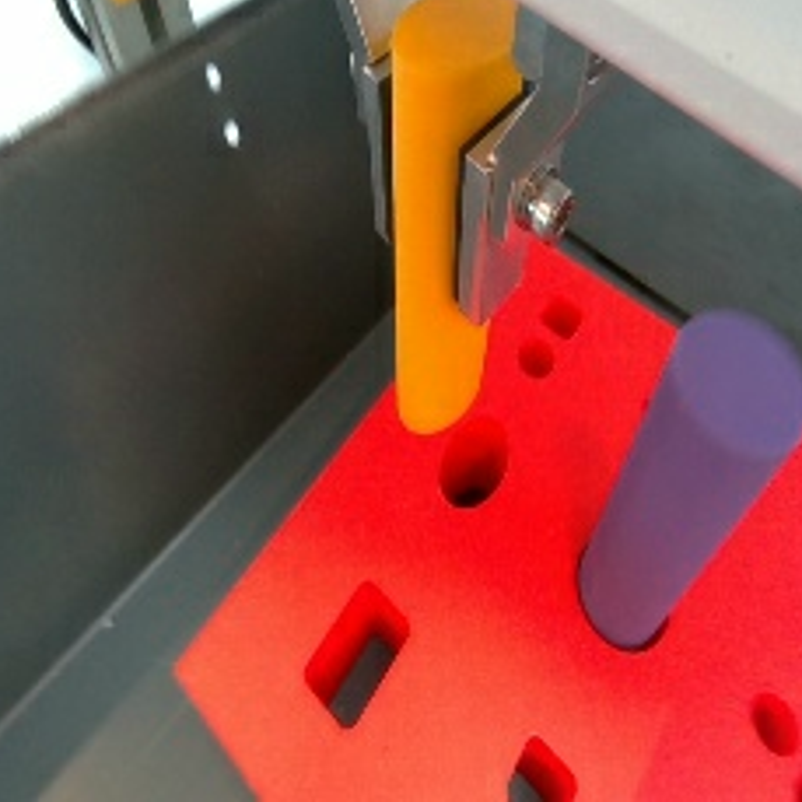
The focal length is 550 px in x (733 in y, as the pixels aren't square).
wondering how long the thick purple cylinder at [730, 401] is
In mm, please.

104 mm end to end.

